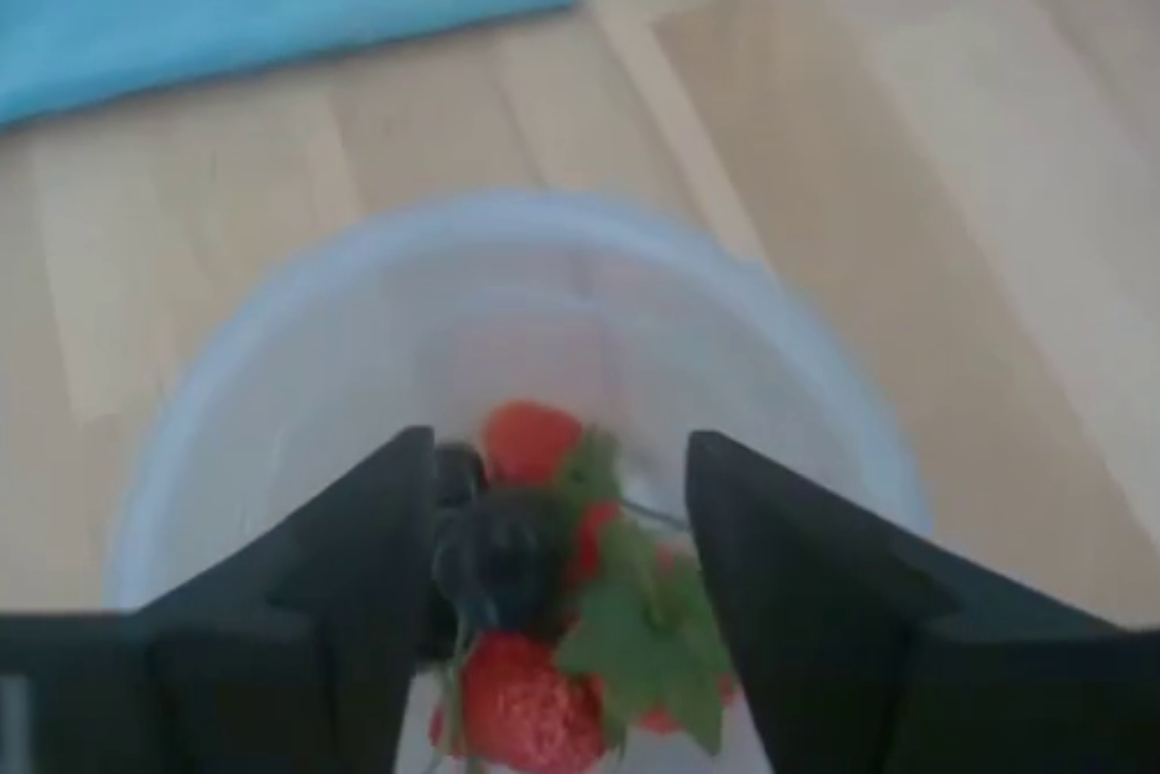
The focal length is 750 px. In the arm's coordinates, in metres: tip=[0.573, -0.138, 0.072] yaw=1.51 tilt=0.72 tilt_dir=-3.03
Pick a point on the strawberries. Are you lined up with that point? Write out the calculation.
Strawberries: pixel (532, 442)
Going straight down, the gripper lands at: (575, 518)
Error right in the picture ≈ -0.009 m
Error up in the picture ≈ 0.016 m
Picture right, in the arm's axes = (cos(yaw), sin(yaw)) = (cos(1.51), sin(1.51)) = (0.061, 0.998)
Picture up, in the arm's axes = (-sin(yaw), cos(yaw)) = (-0.998, 0.061)
Move = error right × picture right + error up × picture up = -0.009 × (0.061, 0.998) + 0.016 × (-0.998, 0.061) = (-0.017, -0.008) m
Goal = tip + move = (0.573, -0.138) + (-0.017, -0.008) = (0.556, -0.146) m
Distance to move = √((-0.017)² + (-0.008)²) = 0.019 m
Lined up (within 0.02 m)? 0.019 < 0.02, so yes
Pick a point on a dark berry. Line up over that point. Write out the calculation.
Dark berry: pixel (507, 548)
Going straight down, the gripper lands at: (575, 518)
Error right in the picture ≈ -0.013 m
Error up in the picture ≈ -0.006 m
Picture right, in the arm's axes = (cos(yaw), sin(yaw)) = (cos(1.51), sin(1.51)) = (0.061, 0.998)
Picture up, in the arm's axes = (-sin(yaw), cos(yaw)) = (-0.998, 0.061)
Move = error right × picture right + error up × picture up = -0.013 × (0.061, 0.998) + (-0.006) × (-0.998, 0.061) = (0.005, -0.013) m
Goal = tip + move = (0.573, -0.138) + (0.005, -0.013) = (0.578, -0.151) m
Distance to move = √(0.005² + (-0.013)²) = 0.014 m
Already lined up (within 0.02 m)? 0.014 < 0.02, so yes
